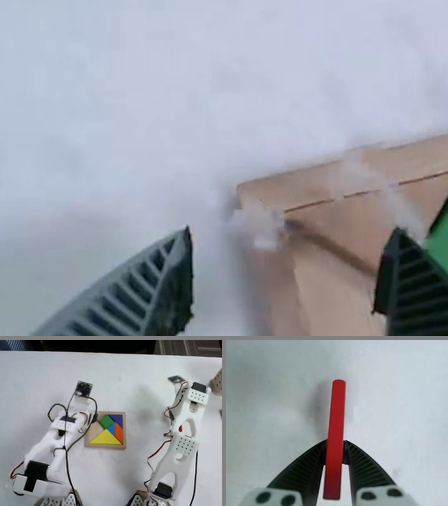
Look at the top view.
In this image, the depth of the square wooden tray near (324, 188) is roughly 13.9 cm.
The segment joining the spot at pixel (369, 92) and the square wooden tray near (324, 188) has a length of 2.9 cm.
In camera coordinates, the spot at pixel (202, 211) has a depth of 14.3 cm.
